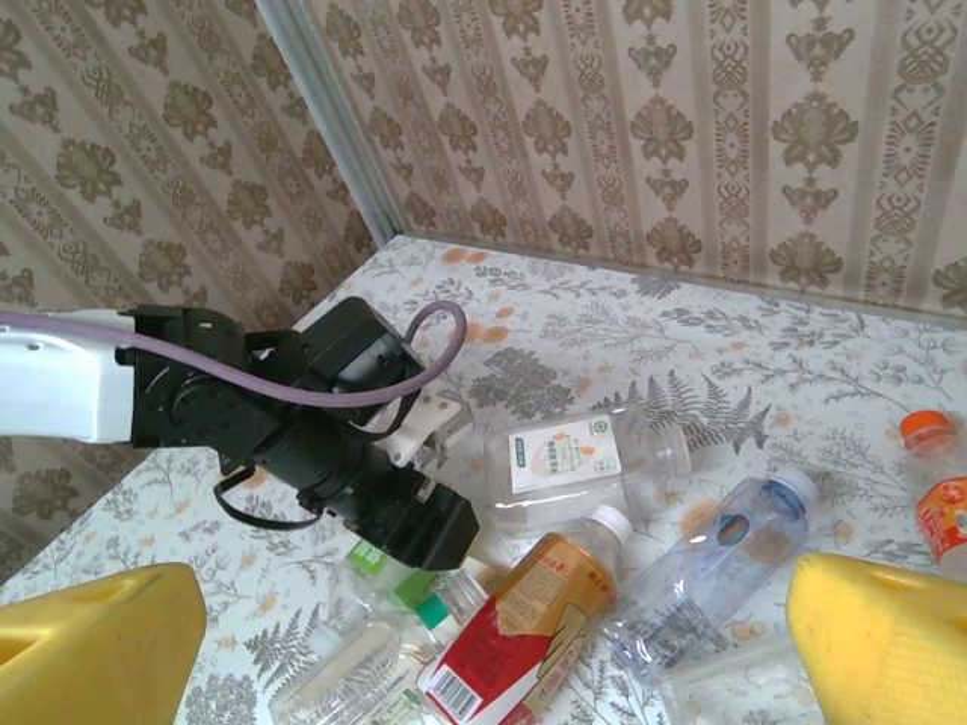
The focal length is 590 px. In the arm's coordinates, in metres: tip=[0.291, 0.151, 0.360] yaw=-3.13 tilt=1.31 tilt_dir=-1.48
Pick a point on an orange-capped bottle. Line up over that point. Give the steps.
Orange-capped bottle: pixel (940, 499)
Where the gripper would land: below the image
Gap right in the image ~ 0.208 m
Gap up in the image ~ 0.170 m
Image right, in the arm's axes = (cos(yaw), sin(yaw)) = (cos(-3.13), sin(-3.13)) = (-1.000, -0.012)
Image up, in the arm's axes = (-sin(yaw), cos(yaw)) = (0.012, -1.000)
Move = gap right * image right + gap up * image up = 0.208 * (-1.000, -0.012) + 0.170 * (0.012, -1.000) = (-0.206, -0.172) m
Target = tip + move = (0.291, 0.151) + (-0.206, -0.172) = (0.085, -0.021) m
Length of the move = sqrt((-0.206)**2 + (-0.172)**2) = 0.268 m
Lined up to begin with (within 0.02 m)? 0.268 >= 0.02, so no
